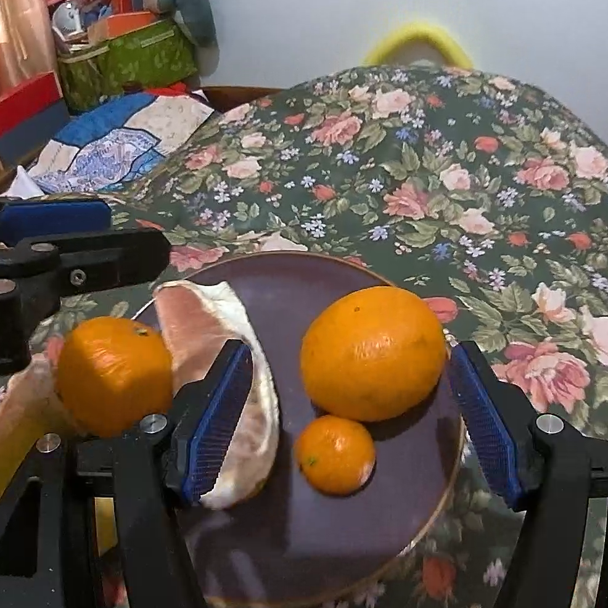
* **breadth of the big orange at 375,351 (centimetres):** 6
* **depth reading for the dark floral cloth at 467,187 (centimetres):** 38
